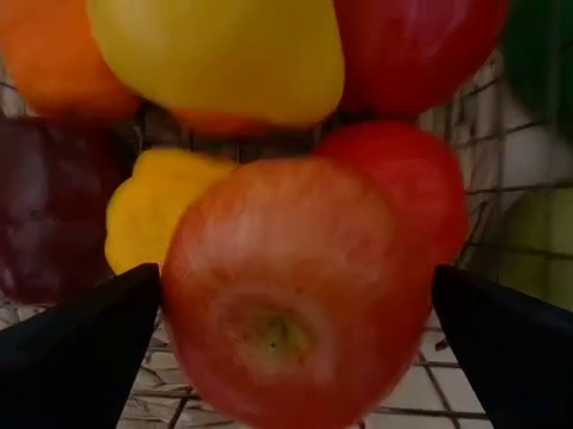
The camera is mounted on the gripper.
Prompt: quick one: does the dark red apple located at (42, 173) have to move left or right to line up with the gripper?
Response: Right

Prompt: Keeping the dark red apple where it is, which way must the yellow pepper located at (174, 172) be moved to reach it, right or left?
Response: Left

